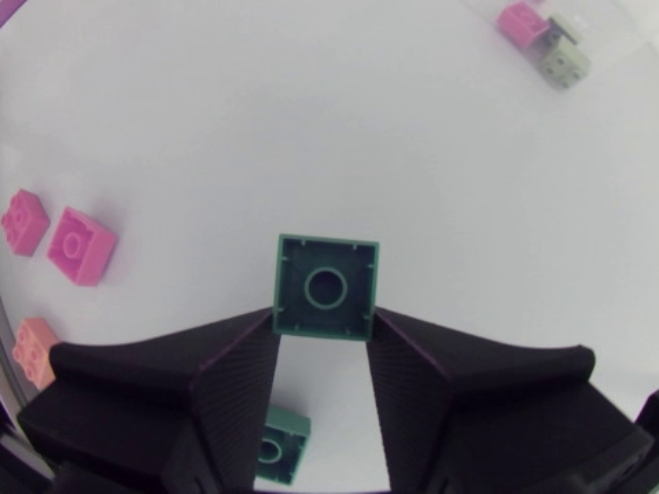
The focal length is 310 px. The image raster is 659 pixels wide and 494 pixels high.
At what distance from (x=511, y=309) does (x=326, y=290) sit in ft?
0.376

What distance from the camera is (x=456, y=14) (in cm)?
17.6

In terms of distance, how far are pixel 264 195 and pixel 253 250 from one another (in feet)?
0.091

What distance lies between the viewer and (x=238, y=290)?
0.470 feet

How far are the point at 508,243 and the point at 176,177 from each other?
184 mm

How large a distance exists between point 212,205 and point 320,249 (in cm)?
7.8

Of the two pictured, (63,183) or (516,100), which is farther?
(516,100)

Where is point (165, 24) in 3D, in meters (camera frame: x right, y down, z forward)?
(-0.123, -0.164, 0.164)

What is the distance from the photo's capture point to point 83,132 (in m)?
0.151

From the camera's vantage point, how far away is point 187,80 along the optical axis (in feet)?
0.517

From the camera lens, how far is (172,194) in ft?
0.486

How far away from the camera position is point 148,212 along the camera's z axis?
14.6 centimetres

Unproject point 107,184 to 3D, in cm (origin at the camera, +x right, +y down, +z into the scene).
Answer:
(-13.0, -3.5, 14.7)

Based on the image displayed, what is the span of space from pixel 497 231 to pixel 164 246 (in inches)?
6.97

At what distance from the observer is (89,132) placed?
5.94 inches

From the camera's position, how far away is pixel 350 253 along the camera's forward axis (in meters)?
0.097

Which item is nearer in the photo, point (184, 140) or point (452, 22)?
point (184, 140)

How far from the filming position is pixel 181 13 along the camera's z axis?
16.6cm

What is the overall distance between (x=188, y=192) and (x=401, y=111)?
0.406 ft

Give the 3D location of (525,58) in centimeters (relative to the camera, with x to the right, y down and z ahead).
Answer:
(15.3, -14.4, 17.4)
